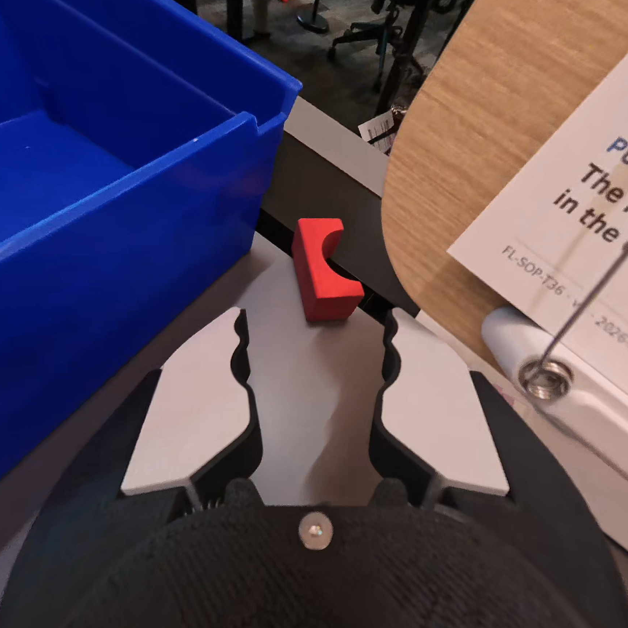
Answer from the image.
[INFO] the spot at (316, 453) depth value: 0.154 metres.
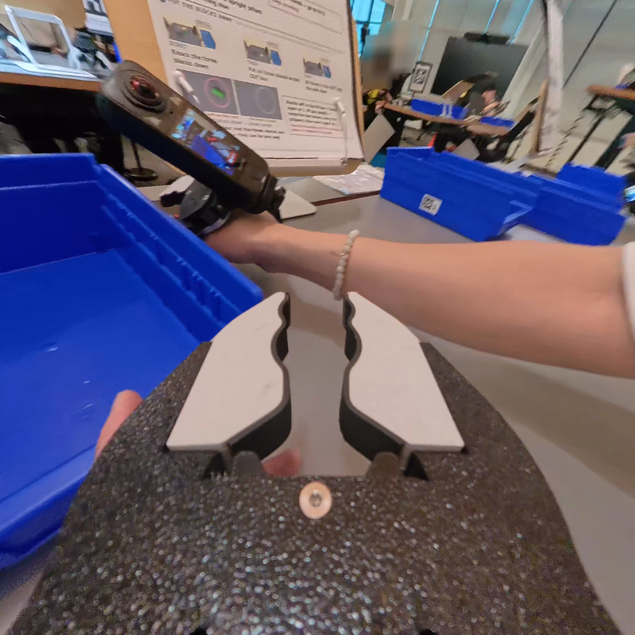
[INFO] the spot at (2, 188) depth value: 0.242 metres.
